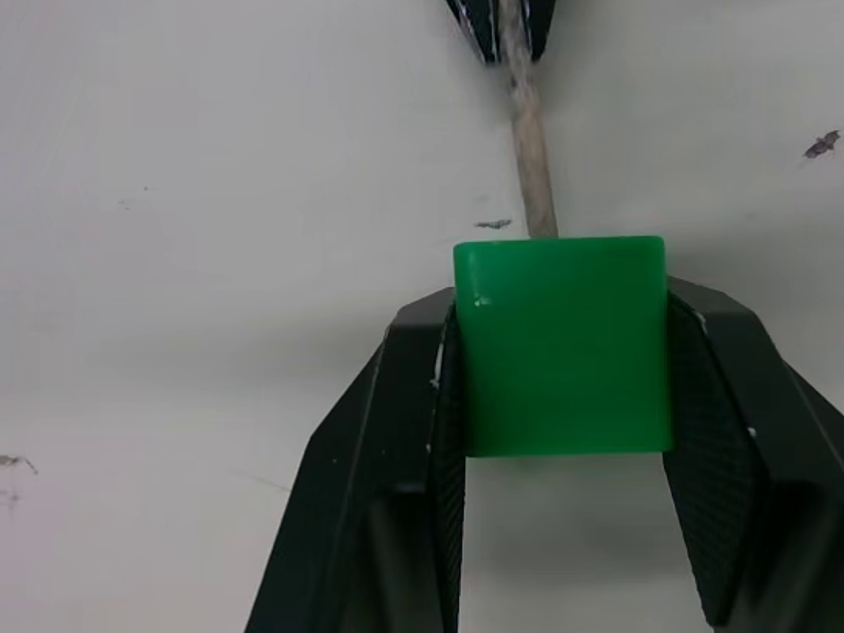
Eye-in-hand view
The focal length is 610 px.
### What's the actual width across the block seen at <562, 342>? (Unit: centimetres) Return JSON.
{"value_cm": 2.6}

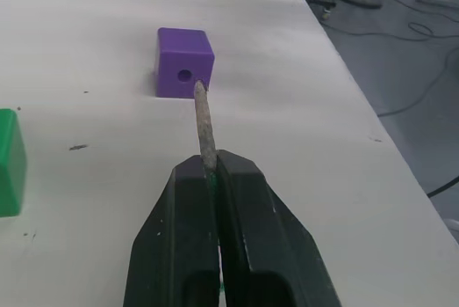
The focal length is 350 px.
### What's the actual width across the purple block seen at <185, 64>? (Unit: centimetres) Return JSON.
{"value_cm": 2.9}

